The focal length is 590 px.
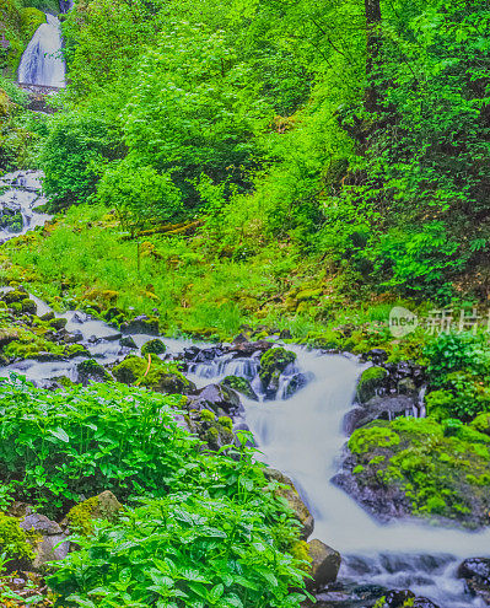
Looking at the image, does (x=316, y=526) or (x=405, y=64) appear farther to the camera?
(x=405, y=64)

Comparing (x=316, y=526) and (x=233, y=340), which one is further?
(x=233, y=340)

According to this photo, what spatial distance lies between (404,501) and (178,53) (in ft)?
35.3

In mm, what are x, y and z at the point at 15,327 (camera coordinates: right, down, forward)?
(-3431, 349, 8633)

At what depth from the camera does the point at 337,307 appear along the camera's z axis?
9198mm

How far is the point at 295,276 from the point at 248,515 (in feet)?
24.3

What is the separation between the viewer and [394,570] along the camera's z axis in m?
4.92

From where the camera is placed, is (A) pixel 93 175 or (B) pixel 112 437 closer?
(B) pixel 112 437

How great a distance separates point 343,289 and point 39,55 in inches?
964

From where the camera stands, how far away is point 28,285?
10.9 m

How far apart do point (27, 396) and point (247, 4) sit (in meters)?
7.50

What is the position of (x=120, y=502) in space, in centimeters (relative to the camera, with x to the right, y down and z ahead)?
(-95, 152, 442)

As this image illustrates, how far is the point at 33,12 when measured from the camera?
30.4m

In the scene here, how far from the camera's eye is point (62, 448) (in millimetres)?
4514

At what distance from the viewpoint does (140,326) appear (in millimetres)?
9537

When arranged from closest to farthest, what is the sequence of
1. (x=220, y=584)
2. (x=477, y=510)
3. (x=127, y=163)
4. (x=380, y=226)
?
1. (x=220, y=584)
2. (x=477, y=510)
3. (x=380, y=226)
4. (x=127, y=163)

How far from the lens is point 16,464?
4.69 meters

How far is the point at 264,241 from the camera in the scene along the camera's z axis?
12.0 metres

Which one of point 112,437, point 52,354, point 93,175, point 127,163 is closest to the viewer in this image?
point 112,437

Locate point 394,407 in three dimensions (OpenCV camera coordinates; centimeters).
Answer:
(167, 116, 665)

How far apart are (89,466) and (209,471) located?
3.26 feet

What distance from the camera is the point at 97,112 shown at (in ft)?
52.5

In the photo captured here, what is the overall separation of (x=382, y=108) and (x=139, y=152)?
216 inches
